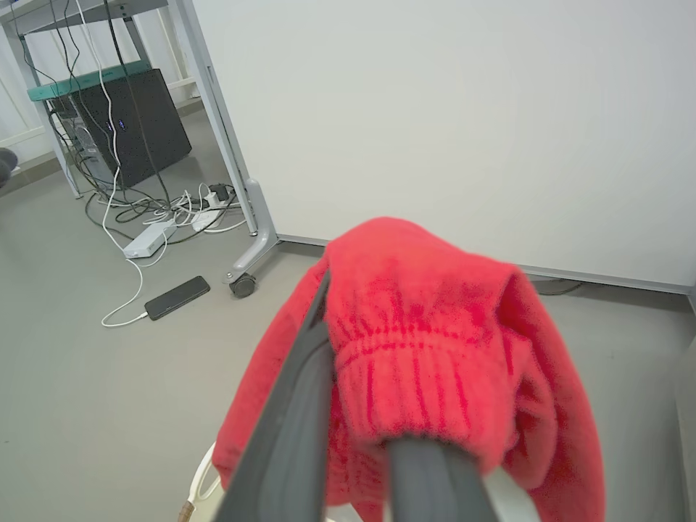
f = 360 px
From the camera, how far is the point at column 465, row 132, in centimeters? 60.4 cm
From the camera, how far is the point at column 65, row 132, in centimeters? 152.1 cm
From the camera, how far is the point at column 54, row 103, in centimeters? 135.8 cm
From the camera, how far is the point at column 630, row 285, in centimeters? 63.4 cm
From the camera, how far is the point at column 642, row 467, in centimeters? 45.4 cm
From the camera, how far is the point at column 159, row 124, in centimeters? 185.2 cm
